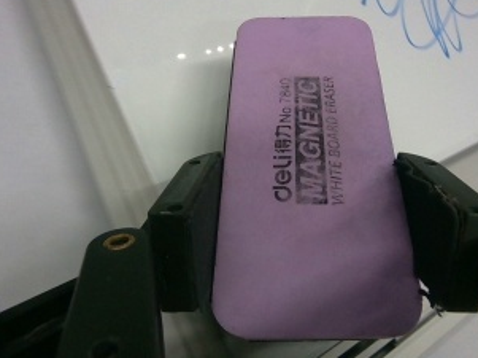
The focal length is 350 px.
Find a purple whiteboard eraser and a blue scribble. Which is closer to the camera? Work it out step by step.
Purple whiteboard eraser: at (315, 280), depth ≈ 8.3 cm
Blue scribble: at (440, 18), depth ≈ 22.1 cm
Depths: 8.3 < 22.1
Closer: purple whiteboard eraser
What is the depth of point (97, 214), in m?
0.123
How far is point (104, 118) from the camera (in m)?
0.131
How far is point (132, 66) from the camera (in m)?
0.149
